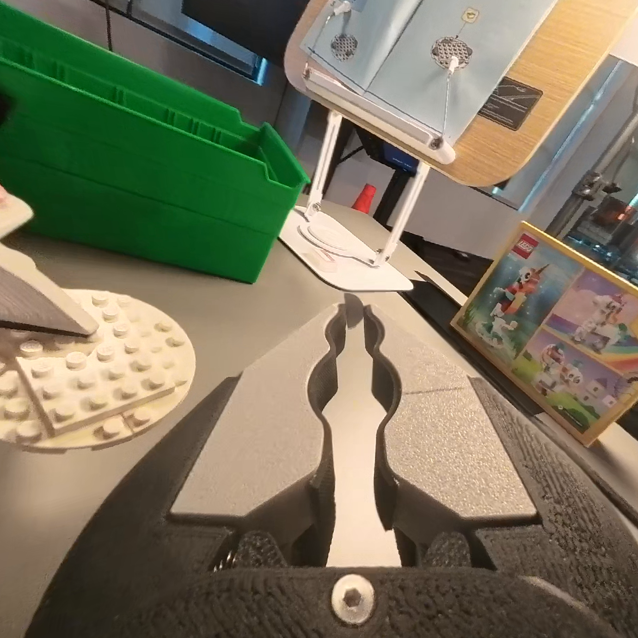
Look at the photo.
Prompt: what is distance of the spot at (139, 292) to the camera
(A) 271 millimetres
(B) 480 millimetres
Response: A

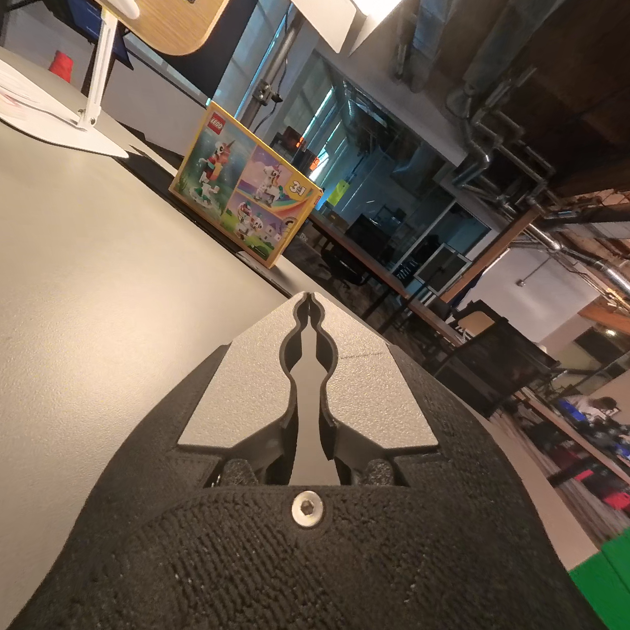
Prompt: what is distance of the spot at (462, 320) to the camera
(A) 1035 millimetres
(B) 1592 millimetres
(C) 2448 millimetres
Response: C

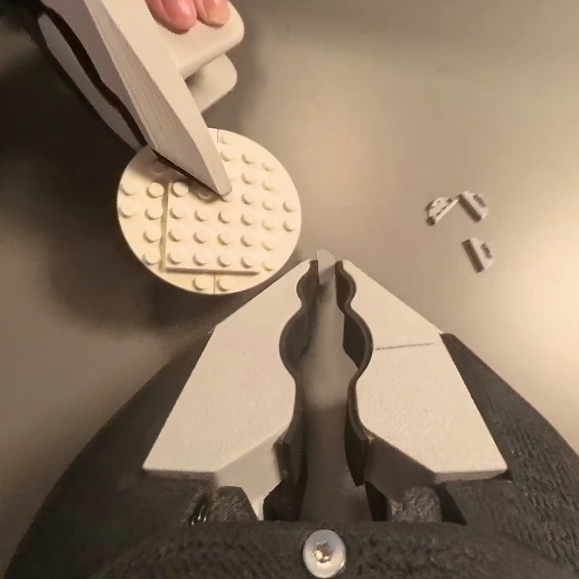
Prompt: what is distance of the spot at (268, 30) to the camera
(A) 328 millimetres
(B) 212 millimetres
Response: B

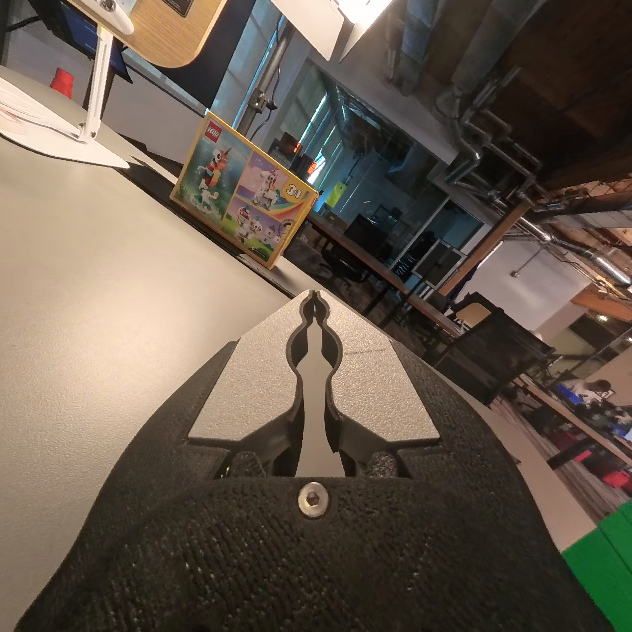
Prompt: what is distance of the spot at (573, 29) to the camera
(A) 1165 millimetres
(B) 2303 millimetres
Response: B

